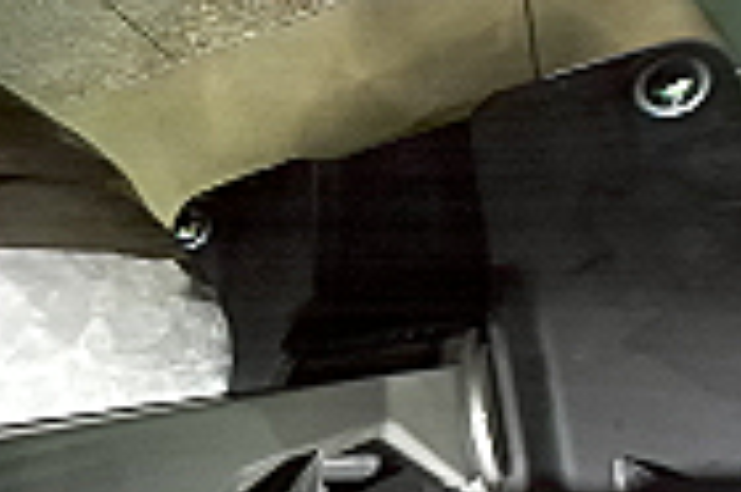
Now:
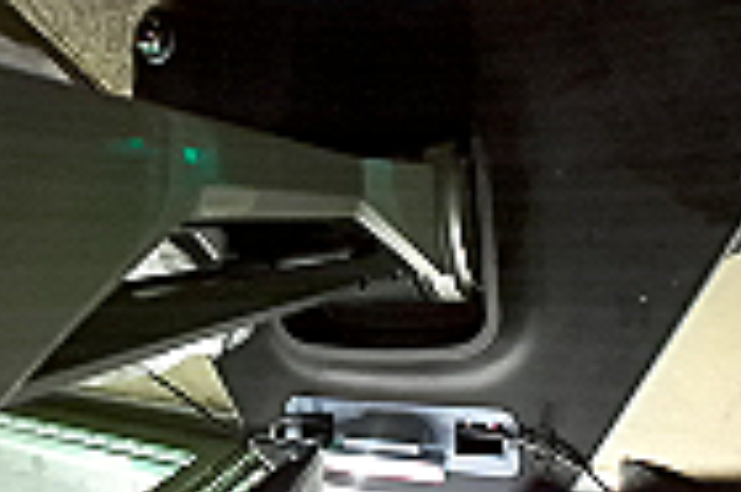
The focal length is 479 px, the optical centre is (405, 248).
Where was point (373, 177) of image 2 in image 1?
[396, 394]
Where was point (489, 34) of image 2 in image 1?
[497, 225]
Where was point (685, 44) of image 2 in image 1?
[683, 234]
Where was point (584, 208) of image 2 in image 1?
[608, 394]
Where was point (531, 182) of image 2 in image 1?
[551, 366]
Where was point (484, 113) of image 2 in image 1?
[498, 298]
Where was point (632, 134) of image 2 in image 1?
[645, 319]
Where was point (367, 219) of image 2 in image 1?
[393, 436]
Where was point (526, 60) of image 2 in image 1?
[534, 249]
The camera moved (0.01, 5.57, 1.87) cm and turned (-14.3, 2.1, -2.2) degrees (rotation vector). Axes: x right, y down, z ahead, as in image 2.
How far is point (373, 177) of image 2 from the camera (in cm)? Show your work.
In image 1: (396, 394)
Lens distortion: small
Without the rotation = (396, 394) rotated by (14.3, -2.1, 2.2) degrees = (376, 270)
Parallax in y = 270 - 177 = 93 px
Pixels from centre = 270 - 248 = 22 px
Depth = (focal length * move down - pixels from centre * move ahead) / parallax = (479 * 5.57 - 22 * 1.87) / 93 = (2668.03 - 41.14) / 93 = 2626.89 / 93 = 28.2 cm
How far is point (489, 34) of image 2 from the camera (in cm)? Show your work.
In image 1: (497, 225)
Lens distortion: small
Without the rotation = (497, 225) rotated by (14.3, -2.1, 2.2) degrees = (486, 105)
Parallax in y = 105 - 34 = 71 px
Pixels from centre = 105 - 248 = -143 px
Depth = (focal length * move down - pixels from centre * move ahead) / parallax = (479 * 5.57 - (-143) * 1.87) / 71 = (2668.03 - (-267.41)) / 71 = 2935.44 / 71 = 41.3 cm
